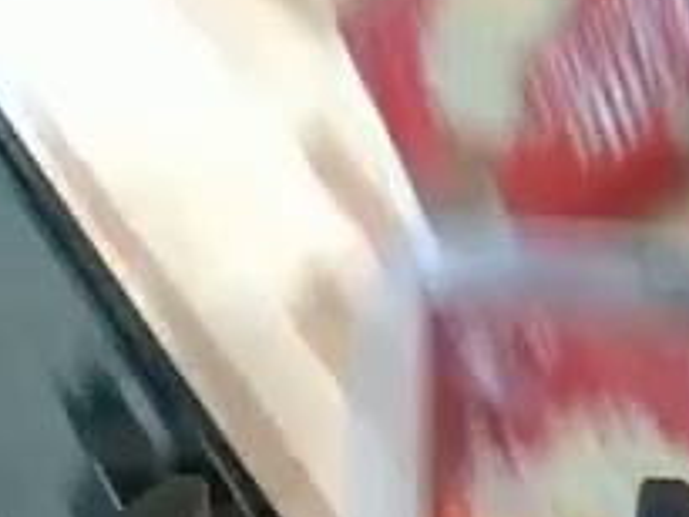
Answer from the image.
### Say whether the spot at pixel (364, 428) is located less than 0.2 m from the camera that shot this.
no

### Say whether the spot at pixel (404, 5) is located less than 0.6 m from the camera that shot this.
yes

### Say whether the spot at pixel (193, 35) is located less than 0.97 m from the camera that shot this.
yes

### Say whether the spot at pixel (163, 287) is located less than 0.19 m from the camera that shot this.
no

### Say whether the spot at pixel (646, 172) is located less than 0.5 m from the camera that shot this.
yes

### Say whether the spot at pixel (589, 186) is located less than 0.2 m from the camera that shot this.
no

